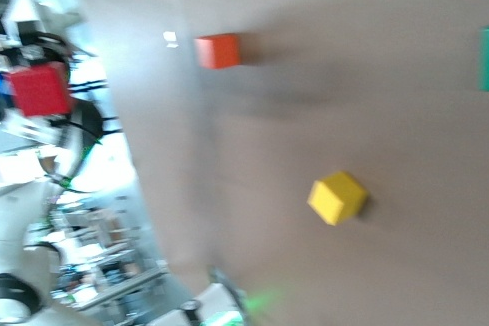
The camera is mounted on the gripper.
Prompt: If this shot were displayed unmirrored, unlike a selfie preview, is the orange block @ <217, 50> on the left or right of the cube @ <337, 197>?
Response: Left

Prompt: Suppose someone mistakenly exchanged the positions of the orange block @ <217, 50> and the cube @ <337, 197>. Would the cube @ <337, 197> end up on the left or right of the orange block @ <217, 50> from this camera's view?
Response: Left

